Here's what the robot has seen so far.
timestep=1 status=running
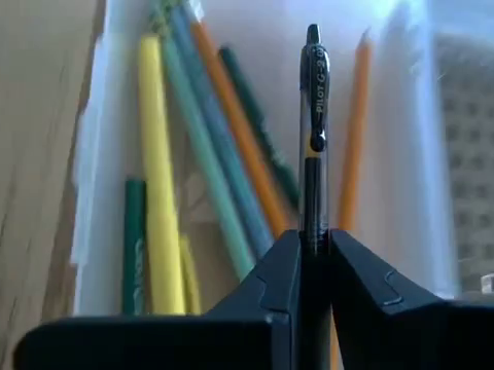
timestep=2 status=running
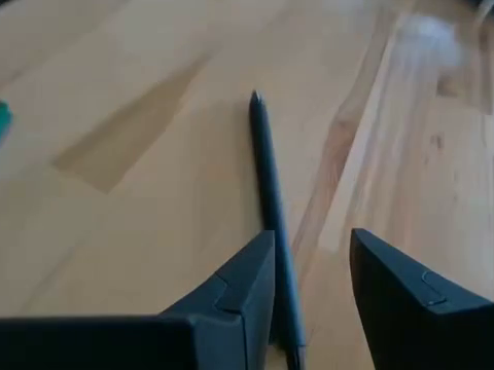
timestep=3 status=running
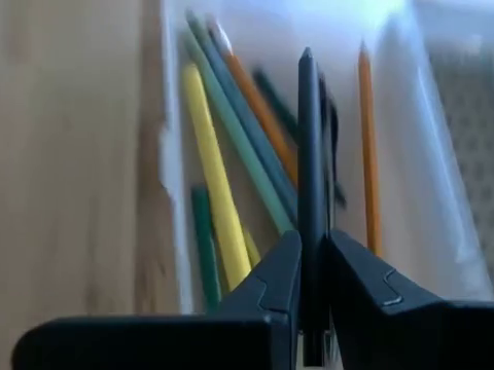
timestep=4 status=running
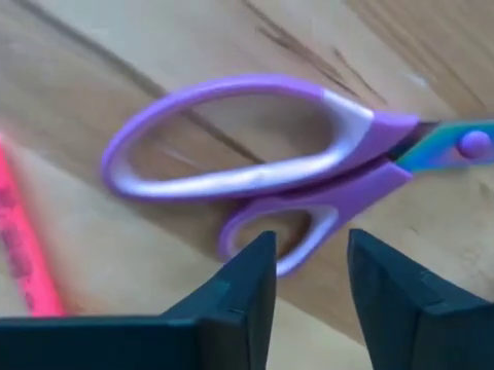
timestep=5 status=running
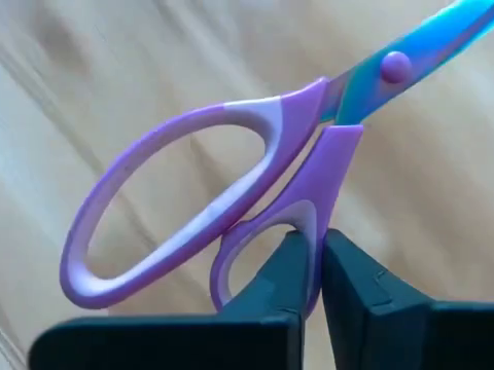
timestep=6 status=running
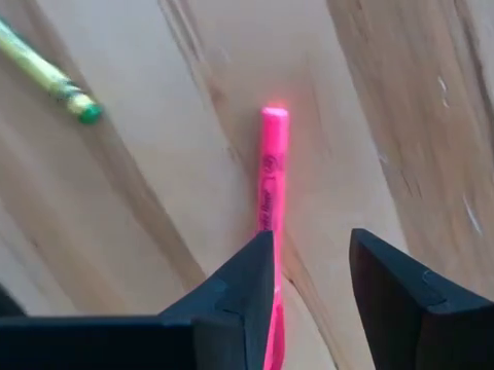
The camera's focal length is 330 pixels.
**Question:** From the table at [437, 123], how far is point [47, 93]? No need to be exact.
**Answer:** around 6 inches

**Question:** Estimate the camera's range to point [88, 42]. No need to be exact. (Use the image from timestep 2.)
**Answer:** around 9 inches

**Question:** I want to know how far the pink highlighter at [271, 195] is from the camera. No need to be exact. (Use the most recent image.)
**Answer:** around 5 inches

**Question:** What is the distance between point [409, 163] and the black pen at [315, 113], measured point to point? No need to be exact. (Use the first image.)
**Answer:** around 3 inches

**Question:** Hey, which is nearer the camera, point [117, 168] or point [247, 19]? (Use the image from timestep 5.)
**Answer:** point [117, 168]

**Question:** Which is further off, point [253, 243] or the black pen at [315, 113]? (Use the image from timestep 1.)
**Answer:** point [253, 243]

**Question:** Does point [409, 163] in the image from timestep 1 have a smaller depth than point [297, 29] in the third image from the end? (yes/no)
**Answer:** no

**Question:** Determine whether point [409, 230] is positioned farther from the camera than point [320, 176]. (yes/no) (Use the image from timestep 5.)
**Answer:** yes

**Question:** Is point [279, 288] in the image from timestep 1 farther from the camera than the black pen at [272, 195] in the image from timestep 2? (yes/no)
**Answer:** no

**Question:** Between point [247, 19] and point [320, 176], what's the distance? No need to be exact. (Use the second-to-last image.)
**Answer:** around 5 inches

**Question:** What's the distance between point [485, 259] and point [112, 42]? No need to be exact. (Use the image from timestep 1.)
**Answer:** around 9 inches

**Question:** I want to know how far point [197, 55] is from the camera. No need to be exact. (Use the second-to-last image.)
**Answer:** around 7 inches

